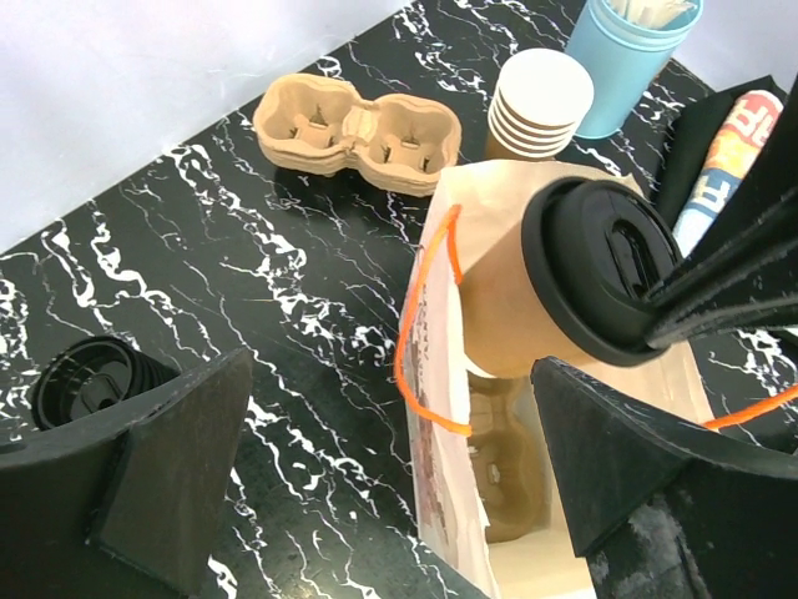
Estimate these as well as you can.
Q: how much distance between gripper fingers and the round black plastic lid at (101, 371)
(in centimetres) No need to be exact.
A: 38 centimetres from the fingertips.
